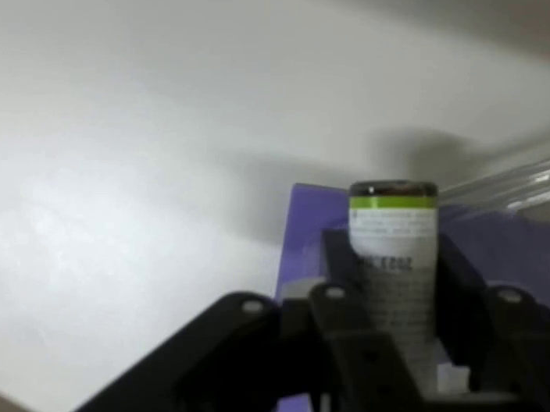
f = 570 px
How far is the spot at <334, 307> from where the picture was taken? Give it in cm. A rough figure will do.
~12 centimeters
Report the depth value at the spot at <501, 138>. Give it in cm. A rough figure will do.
~20 centimeters
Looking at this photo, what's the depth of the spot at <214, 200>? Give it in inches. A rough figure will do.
~8 inches
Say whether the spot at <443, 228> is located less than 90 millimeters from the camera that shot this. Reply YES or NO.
NO
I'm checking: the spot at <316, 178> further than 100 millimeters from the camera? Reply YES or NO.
YES
